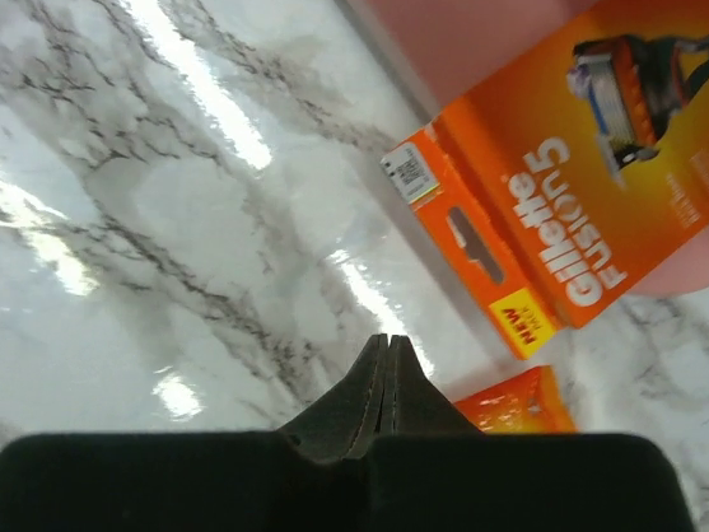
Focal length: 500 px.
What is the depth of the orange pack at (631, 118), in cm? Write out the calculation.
Actual size ≈ 9.8 cm
Edge pixels: (565, 26), (707, 224)
Size in pixels = √((707 - 565)² + (224 - 26)²) = 244 px
Distance = focal length · actual size / size in pixels = 500 · 9.8 / 244 = 20.1 cm
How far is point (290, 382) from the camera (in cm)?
22.8
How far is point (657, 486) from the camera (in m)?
0.032
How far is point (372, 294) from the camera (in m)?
0.232
